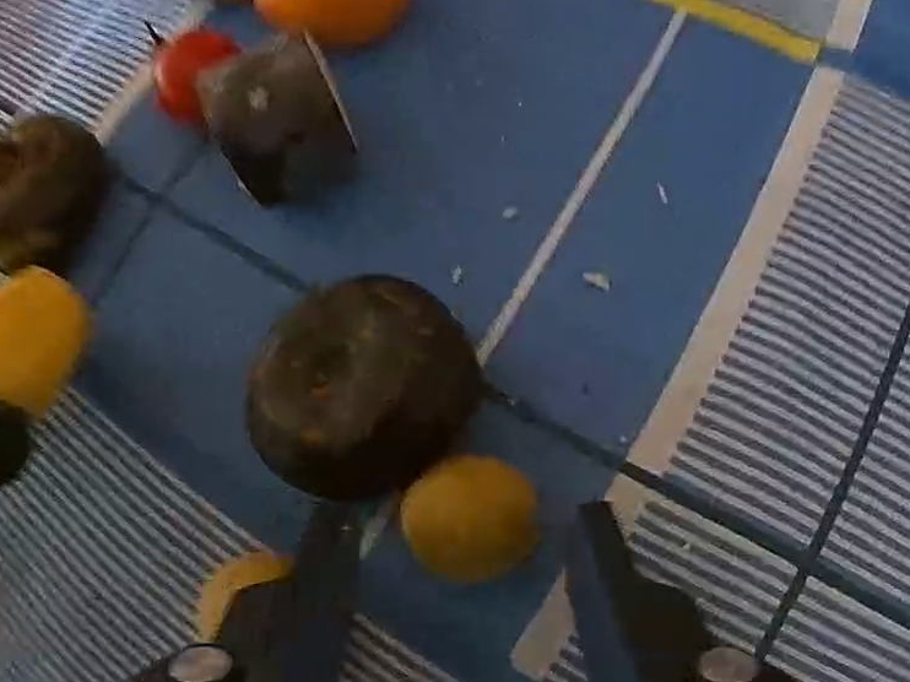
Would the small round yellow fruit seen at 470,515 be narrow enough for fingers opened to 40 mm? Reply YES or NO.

YES

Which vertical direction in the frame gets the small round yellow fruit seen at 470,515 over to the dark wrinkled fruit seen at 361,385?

up

